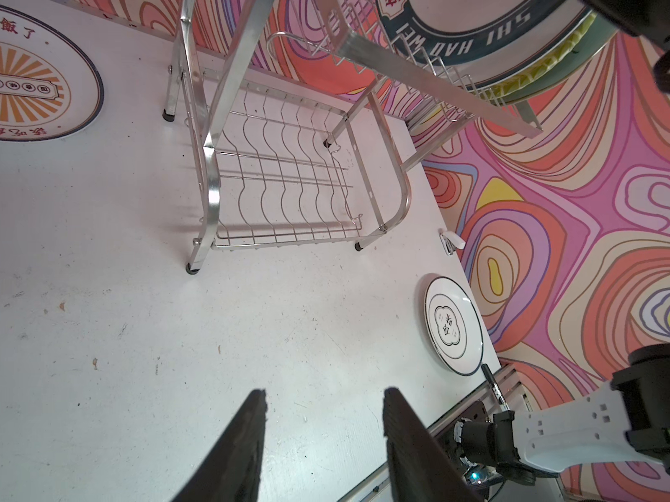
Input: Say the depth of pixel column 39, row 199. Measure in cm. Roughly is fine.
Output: ~30 cm.
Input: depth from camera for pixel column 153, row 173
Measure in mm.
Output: ~376 mm.
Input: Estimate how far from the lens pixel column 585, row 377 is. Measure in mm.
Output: ~648 mm.
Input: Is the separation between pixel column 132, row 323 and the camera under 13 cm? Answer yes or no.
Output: No.
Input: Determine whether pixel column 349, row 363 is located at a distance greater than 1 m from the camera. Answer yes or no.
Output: No.
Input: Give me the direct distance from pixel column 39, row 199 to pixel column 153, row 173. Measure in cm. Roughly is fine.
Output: ~12 cm.
